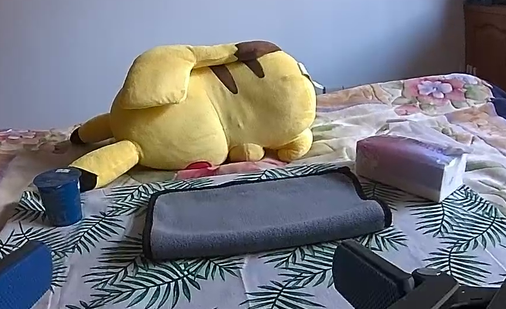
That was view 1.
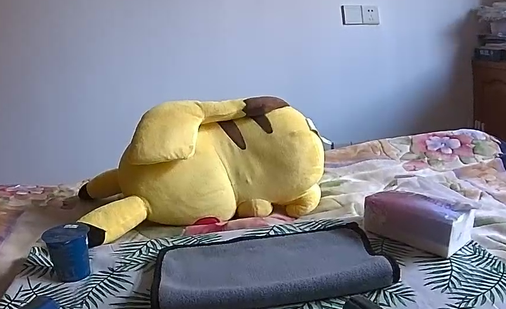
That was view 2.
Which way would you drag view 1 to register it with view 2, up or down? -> Down.
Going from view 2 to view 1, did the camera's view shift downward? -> Yes.
